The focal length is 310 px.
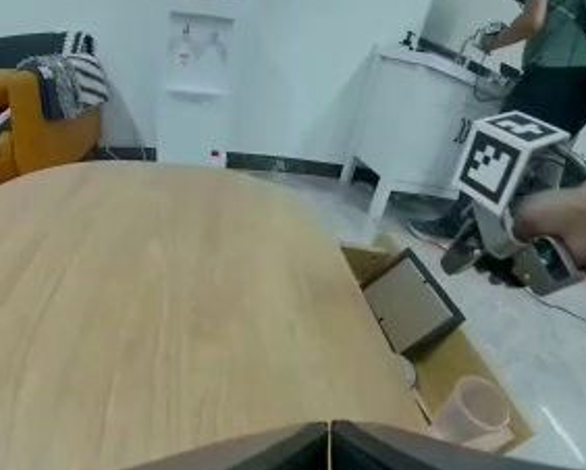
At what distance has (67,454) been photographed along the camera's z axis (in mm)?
139

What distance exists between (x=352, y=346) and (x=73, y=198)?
1.263 feet

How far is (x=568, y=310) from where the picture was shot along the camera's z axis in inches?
46.64

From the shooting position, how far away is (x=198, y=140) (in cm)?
129.9

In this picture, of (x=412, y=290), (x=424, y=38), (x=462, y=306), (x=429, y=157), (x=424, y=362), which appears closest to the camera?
(x=424, y=362)

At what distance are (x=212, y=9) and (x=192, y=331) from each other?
1.246 m

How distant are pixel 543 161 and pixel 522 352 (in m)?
1.029

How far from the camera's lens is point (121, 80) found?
1363mm

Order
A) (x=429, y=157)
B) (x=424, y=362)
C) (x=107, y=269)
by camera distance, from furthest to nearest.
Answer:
(x=429, y=157)
(x=424, y=362)
(x=107, y=269)

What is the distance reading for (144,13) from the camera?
4.051 feet

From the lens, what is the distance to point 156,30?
4.229ft

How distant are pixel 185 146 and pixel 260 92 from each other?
1.719 ft

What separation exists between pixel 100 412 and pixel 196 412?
6.2 cm

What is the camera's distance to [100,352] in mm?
204

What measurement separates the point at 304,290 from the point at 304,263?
1.83 inches

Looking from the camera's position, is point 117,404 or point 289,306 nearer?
point 117,404

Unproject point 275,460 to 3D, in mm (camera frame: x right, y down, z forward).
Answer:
(-6, 62, 73)

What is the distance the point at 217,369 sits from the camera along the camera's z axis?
0.698ft

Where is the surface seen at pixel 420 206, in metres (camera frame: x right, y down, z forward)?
(0.789, -0.188, 1.862)

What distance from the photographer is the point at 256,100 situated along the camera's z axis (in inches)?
62.40

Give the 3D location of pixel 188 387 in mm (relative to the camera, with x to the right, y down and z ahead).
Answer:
(-74, 102, 196)

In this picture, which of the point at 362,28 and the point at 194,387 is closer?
the point at 194,387

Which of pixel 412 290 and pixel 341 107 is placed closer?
pixel 412 290
